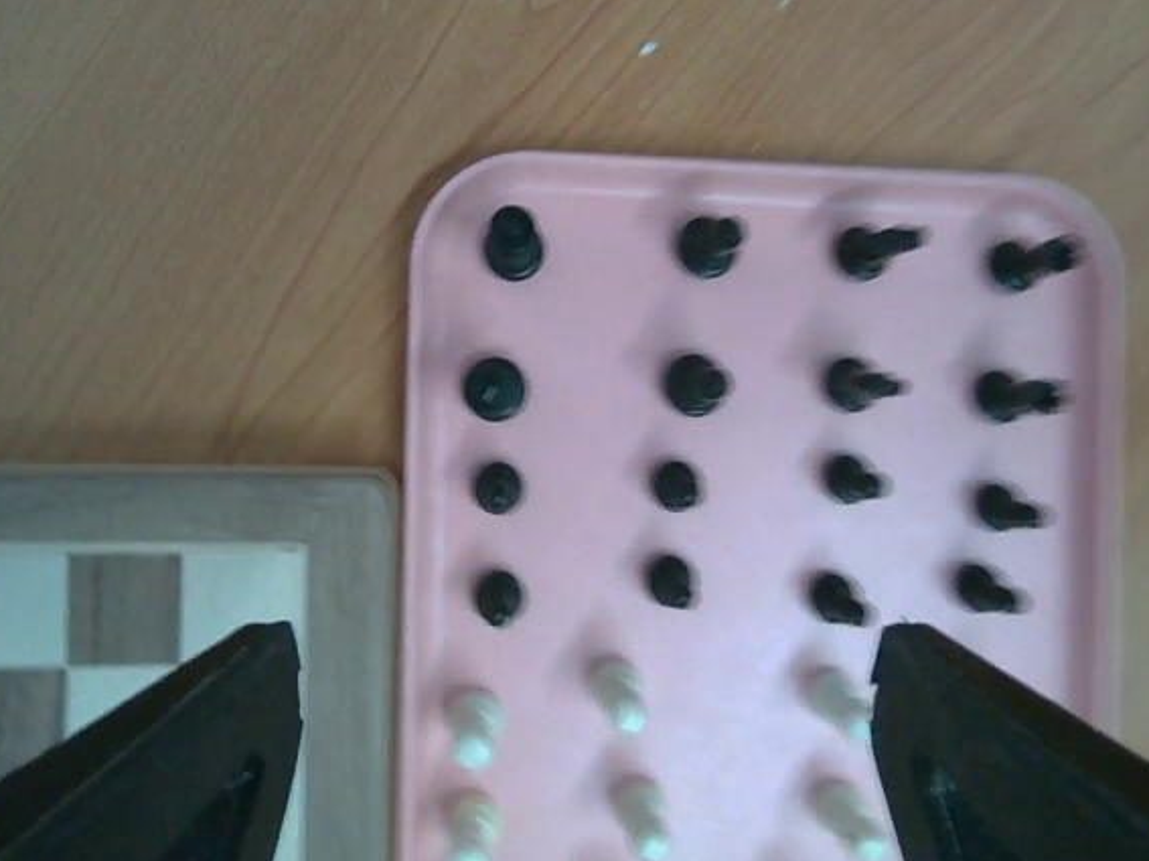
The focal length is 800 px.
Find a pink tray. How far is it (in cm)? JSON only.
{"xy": [732, 746], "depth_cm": 24.9}
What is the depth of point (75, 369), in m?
0.24
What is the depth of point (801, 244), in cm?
25.3
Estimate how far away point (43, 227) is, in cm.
23.5
